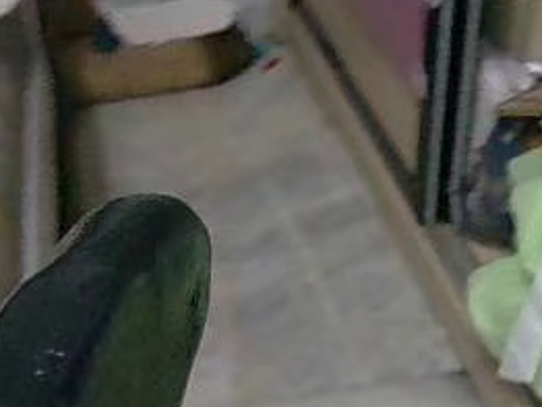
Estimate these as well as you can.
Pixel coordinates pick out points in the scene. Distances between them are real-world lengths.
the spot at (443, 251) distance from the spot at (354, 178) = 258 millimetres
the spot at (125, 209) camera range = 94 millimetres
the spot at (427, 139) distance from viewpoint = 1120 millimetres
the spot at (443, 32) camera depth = 1030 millimetres
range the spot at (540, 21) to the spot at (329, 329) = 470 millimetres
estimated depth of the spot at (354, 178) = 1328 millimetres
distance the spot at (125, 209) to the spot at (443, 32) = 988 millimetres
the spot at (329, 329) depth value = 1097 millimetres
